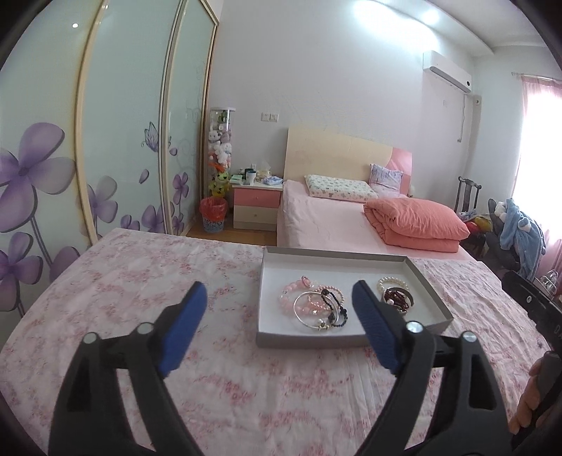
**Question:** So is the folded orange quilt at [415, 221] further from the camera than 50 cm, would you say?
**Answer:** Yes.

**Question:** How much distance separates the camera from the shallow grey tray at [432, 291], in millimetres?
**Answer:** Maybe 324 mm.

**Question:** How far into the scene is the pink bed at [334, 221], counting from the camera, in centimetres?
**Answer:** Estimated at 142.4 cm.

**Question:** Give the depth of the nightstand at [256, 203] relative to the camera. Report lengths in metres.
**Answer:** The nightstand at [256, 203] sits about 1.992 m away.

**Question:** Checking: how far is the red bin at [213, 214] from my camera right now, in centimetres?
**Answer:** Approximately 189.6 cm.

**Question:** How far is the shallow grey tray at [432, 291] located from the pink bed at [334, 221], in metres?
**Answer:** Roughly 1.115 m in a straight line.

